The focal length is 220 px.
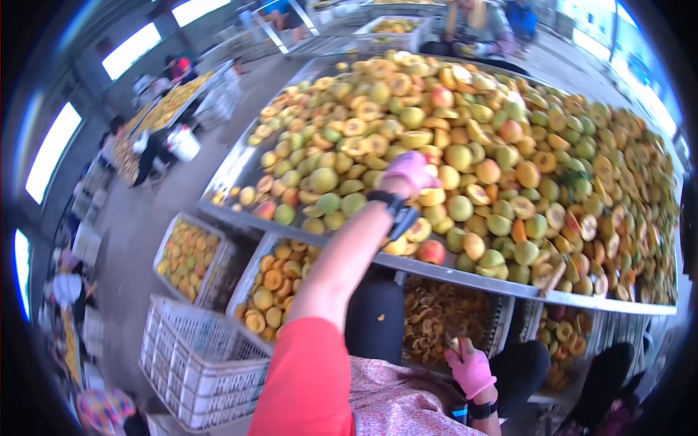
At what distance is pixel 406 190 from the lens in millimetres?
354

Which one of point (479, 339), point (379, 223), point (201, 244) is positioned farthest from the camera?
point (201, 244)

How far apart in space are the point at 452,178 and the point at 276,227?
0.45 metres

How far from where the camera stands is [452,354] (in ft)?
1.26

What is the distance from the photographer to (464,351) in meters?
0.37

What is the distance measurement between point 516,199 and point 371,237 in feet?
1.23

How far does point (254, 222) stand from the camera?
0.57 metres

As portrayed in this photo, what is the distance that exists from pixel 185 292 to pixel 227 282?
212mm

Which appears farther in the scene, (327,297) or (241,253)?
(241,253)

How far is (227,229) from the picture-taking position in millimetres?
1074

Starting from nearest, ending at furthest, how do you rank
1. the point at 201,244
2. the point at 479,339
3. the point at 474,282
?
the point at 474,282
the point at 479,339
the point at 201,244

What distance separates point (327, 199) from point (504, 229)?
41.4cm

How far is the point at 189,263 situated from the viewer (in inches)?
31.06

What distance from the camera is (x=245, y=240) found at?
939 mm

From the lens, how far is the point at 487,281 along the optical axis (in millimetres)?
391

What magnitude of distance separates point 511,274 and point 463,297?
30.5 cm

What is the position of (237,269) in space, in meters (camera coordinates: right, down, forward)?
(-0.534, 0.199, 0.884)

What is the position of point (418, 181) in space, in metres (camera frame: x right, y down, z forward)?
(0.106, -0.074, 0.373)

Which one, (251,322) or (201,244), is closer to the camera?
(251,322)

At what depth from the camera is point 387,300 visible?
0.43m

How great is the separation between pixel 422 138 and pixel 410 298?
1.640ft

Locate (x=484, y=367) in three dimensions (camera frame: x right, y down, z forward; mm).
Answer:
(258, 288, 330)

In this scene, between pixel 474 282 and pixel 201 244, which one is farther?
pixel 201 244
